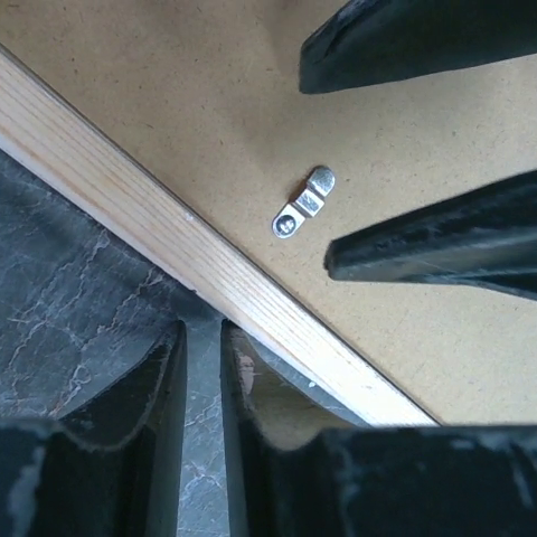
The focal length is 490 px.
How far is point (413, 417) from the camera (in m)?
0.18
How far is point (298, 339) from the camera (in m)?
0.14
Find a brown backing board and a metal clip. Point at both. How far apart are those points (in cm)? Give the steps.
Brown backing board: pixel (171, 69), depth ≈ 11.2 cm
Metal clip: pixel (307, 204), depth ≈ 13.5 cm
Gap in the image plane ≈ 4.6 cm
Depth gap = 13.5 − 11.2 = 2.3 cm
Straight-line distance = √(gap in the image plane² + depth gap²) = √(4.6² + 2.3²) = 5.1 cm
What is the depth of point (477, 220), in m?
0.07
